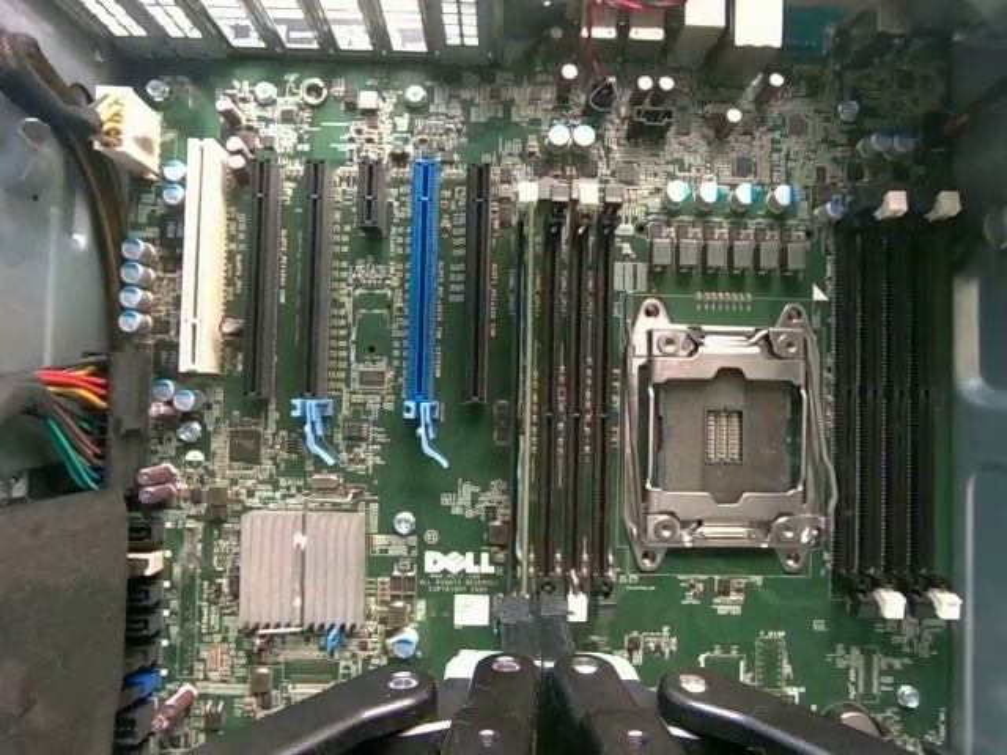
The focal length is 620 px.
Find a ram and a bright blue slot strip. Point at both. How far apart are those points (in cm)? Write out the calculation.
Ram: pixel (526, 409), depth ≈ 22.5 cm
Bright blue slot strip: pixel (419, 283), depth ≈ 23.1 cm
Gap in the image plane ≈ 6.1 cm
Depth gap = 23.1 - 22.5 = 0.6 cm
Total distance = √(gap in the image plane² + depth gap²) = √(6.1² + 0.6²) = 6.1 cm
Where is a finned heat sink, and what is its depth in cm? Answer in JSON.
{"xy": [302, 568], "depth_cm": 22.7}
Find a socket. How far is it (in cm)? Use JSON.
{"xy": [726, 428], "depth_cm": 23.9}
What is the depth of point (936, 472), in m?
0.24
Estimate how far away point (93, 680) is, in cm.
19.5
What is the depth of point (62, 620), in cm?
17.9
